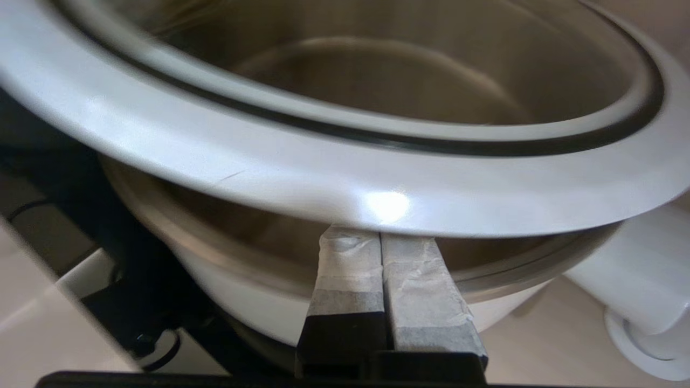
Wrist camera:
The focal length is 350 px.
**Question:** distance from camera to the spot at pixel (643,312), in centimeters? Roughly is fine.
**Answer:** Estimated at 17 centimeters.

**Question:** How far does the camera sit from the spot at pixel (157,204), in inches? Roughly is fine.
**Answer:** Its depth is about 5 inches.

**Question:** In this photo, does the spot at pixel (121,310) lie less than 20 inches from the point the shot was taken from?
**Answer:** Yes

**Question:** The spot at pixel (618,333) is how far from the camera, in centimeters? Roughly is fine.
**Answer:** Depth: 24 centimeters.

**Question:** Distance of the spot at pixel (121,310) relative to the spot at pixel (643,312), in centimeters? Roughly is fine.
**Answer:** Estimated: 30 centimeters.

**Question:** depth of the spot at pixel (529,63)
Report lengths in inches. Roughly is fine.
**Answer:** Roughly 10 inches.

